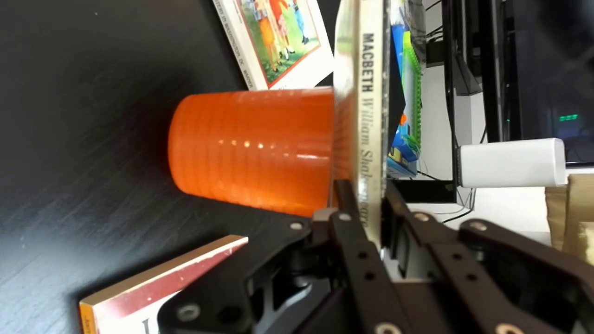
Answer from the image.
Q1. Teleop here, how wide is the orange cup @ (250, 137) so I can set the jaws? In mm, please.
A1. 65 millimeters

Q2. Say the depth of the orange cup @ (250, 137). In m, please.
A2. 0.178 meters

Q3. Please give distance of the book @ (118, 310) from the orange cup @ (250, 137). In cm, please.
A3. 10.6 centimeters

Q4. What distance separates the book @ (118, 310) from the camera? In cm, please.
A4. 16.5 centimeters

